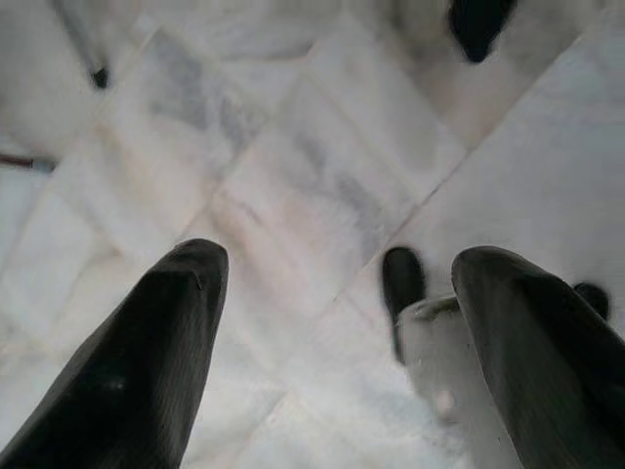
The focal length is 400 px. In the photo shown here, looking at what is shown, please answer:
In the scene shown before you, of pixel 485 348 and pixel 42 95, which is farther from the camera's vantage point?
pixel 42 95

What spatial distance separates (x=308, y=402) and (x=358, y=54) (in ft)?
1.928

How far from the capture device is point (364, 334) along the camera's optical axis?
66.2cm

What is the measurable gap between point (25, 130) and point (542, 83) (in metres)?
0.967

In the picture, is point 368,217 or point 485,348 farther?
point 368,217

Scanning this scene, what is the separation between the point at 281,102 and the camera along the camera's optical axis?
2.198ft

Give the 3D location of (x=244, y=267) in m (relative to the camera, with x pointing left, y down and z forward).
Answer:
(0.124, 0.059, 0.689)

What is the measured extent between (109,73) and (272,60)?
32.0 cm

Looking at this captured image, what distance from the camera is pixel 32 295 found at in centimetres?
76.7

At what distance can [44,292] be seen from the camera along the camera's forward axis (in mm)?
762

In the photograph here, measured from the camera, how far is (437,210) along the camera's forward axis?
639 mm

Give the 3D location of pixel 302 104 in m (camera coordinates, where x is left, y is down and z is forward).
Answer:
(0.023, -0.216, 0.665)

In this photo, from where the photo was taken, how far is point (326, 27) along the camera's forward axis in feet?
2.148

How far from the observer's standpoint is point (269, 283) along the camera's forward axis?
0.683m

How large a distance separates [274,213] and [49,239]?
45.5cm

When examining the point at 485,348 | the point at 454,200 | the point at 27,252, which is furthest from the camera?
the point at 27,252

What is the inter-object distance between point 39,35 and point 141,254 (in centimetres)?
51.2

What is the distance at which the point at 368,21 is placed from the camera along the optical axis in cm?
64.4

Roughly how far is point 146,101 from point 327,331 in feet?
1.698

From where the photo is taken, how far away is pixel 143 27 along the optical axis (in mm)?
710

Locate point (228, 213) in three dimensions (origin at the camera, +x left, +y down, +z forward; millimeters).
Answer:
(153, -34, 690)

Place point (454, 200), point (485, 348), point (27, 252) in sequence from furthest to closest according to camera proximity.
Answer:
point (27, 252), point (454, 200), point (485, 348)
